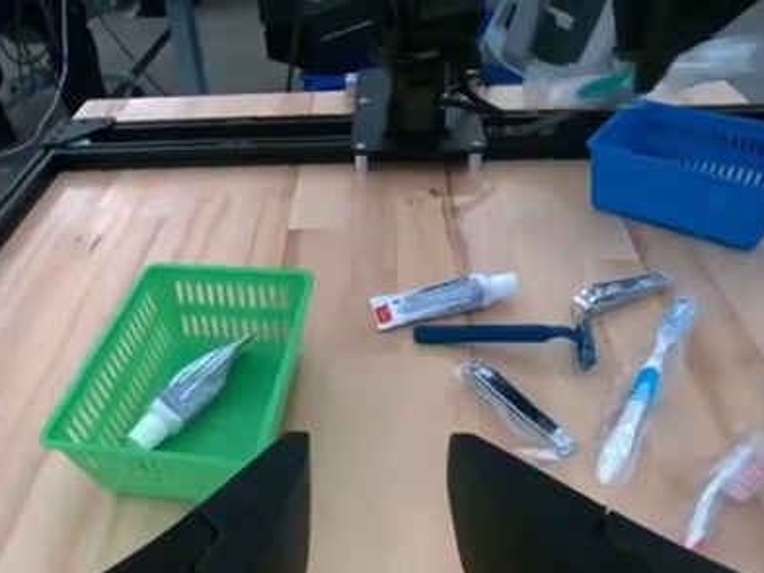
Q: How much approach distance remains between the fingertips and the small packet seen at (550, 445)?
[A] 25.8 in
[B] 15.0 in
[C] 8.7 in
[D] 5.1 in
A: C
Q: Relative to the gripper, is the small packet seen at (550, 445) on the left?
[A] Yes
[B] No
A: B
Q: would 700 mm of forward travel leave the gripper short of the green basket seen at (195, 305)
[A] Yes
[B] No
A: B
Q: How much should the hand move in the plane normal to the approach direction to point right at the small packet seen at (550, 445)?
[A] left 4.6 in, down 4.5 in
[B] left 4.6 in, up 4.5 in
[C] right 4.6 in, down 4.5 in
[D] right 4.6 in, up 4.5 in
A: C
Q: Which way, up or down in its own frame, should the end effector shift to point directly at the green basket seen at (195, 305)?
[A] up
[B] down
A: B
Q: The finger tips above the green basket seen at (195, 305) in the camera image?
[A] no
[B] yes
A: A
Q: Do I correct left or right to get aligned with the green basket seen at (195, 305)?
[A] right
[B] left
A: B
